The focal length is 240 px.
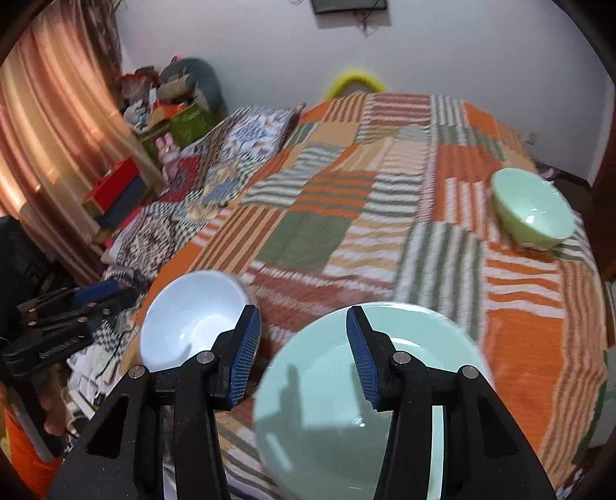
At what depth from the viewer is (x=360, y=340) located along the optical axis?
9.1 centimetres

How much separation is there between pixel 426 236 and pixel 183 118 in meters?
1.501

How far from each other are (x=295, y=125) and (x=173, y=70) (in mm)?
1263

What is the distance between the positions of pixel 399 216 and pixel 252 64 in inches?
58.48

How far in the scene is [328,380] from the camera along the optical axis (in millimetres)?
181

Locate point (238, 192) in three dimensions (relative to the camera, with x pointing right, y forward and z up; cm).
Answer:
(-15.5, 55.6, 15.4)

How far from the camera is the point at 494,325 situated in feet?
0.545

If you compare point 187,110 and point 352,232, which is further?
point 187,110

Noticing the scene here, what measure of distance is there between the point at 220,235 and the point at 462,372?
0.388 m

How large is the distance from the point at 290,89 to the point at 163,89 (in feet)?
2.967

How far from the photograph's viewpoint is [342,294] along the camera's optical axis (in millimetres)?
241

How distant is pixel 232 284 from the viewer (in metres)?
0.230

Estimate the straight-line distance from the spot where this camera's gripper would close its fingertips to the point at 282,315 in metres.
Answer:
0.130

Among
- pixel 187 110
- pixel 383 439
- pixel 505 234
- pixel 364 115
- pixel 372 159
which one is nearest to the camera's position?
pixel 383 439

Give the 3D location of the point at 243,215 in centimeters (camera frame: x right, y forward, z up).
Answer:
(-9.9, 39.2, 6.8)

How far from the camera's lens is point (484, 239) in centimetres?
23.3

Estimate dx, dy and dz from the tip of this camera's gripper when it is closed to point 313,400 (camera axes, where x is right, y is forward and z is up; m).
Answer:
(0.009, 0.040, -0.082)

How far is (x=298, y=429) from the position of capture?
151 millimetres

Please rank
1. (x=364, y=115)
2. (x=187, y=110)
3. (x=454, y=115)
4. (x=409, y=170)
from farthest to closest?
(x=187, y=110), (x=364, y=115), (x=454, y=115), (x=409, y=170)

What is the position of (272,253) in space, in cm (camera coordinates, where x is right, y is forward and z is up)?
(-4.0, 32.3, 0.3)

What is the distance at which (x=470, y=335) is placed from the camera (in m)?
0.170

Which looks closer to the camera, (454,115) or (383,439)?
(383,439)

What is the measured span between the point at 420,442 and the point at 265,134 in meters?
0.763

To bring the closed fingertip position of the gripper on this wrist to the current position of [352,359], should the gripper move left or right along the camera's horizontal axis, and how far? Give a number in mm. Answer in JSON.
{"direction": "right", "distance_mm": 43}

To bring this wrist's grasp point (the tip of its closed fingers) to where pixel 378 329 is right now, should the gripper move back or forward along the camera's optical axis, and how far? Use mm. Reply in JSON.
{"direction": "forward", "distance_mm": 68}

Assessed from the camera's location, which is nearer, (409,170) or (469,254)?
(469,254)

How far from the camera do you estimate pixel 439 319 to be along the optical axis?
7.03 inches
